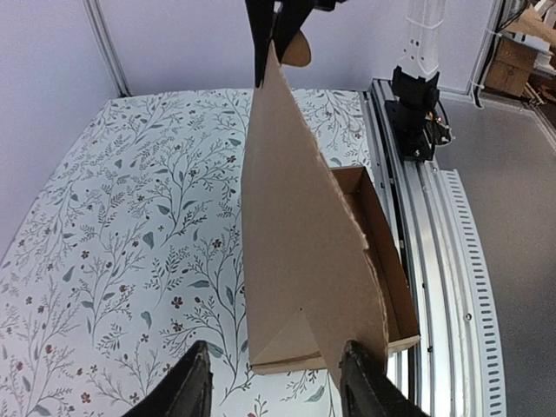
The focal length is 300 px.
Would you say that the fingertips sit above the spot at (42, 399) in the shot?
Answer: yes
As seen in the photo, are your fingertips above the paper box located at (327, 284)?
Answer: no
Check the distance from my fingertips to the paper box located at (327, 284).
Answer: 1.4 in
